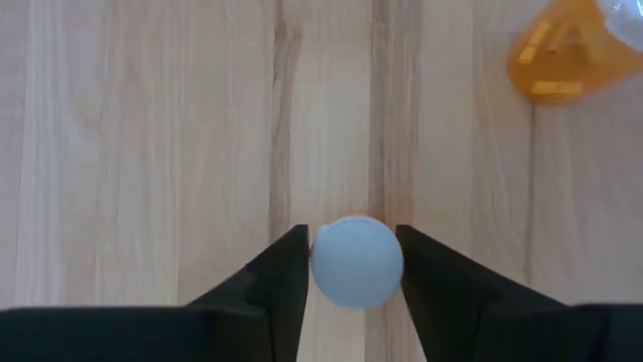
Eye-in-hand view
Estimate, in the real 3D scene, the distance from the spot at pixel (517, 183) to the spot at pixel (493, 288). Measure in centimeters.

9.7 centimeters

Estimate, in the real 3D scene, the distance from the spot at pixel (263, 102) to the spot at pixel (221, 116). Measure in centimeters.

2.3 centimeters

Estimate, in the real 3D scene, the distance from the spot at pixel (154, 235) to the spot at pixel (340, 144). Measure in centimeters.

10.4 centimeters

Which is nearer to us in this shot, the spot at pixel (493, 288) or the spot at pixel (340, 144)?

the spot at pixel (493, 288)

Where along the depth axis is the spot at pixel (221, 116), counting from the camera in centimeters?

16.2 centimeters

